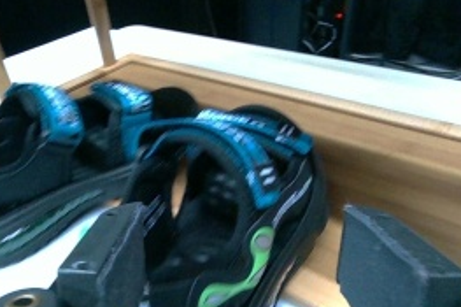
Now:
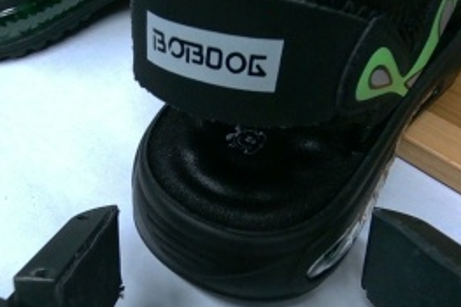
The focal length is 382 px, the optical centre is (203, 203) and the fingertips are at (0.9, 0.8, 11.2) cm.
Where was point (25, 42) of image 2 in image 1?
[22, 252]
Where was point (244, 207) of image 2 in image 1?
out of view
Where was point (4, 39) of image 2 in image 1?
[8, 252]
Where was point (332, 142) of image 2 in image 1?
out of view
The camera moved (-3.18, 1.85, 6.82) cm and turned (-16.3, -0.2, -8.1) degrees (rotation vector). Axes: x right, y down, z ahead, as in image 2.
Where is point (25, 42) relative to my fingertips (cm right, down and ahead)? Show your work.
Match in image 1: (22, 252)
Lens distortion: small
With the camera's turn undone = (22, 252) rotated by (16.3, 0.2, 8.1) degrees = (24, 116)
Disparity in y = 116 - 42 = 74 px
Pixels from centre = 116 - 203 = -87 px
Depth = (focal length * move down - pixels from centre * move ahead) / disparity = (382 * 1.85 - (-87) * 6.82) / 74 = (706.7 - (-593.34)) / 74 = 1300.04 / 74 = 17.6 cm
Right of the camera = (x - centre x) * depth / focal length = (25 - 203) * 17.6 / 382 = -8.2 cm
Down from the camera = (y - centre y) * depth / focal length = (42 - 203) * 17.6 / 382 = -7.4 cm
From the fingertips = (right, down, depth) - fingertips = (-8.2, -7.4, 17.6) - (0.9, 0.8, 11.2) = (-9.1, -8.2, 6.4) cm
Would the fingertips close on that exact spot? no
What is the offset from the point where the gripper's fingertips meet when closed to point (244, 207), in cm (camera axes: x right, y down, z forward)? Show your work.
Match in image 1: out of view, so can't triangulate
Depth by eye: about 9.6 cm
Right of the camera = (x - centre x) * depth / focal length = (244 - 203) * 9.6 / 382 = 1.0 cm
Down from the camera = (y - centre y) * depth / focal length = (207 - 203) * 9.6 / 382 = 0.1 cm
From the fingertips = (right, down, depth) - fingertips = (1.0, 0.1, 9.6) - (0.9, 0.8, 11.2) = (0.1, -0.7, -1.6) cm
Would the fingertips close on that exact spot? maybe
